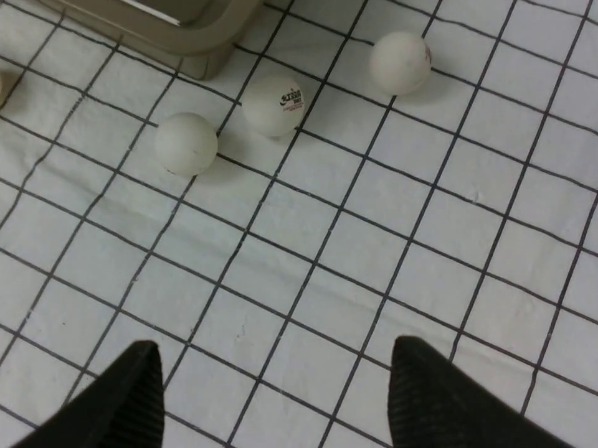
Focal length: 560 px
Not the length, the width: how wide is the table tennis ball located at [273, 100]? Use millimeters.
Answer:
38 mm
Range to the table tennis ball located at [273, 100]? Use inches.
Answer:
13.6 in
